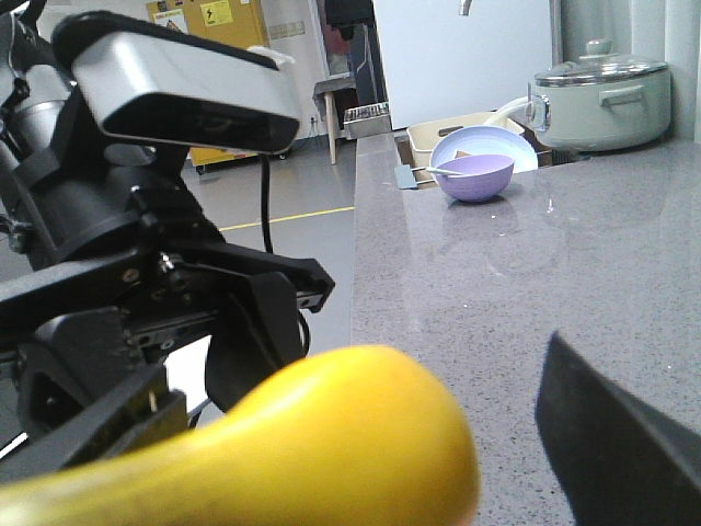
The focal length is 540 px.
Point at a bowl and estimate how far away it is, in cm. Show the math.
Location: (471, 183)
Edge pixels: (436, 181), (511, 175)
Apparent span = sqrt((511 - 436)^2 + (181 - 175)^2) = 75 px
True span ≈ 11.6 cm
Depth = focal length * true span / apparent span = 540 * 11.6 / 75 = 83.5 cm
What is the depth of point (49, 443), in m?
0.082
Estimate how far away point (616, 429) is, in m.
0.086
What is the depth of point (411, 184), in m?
1.030
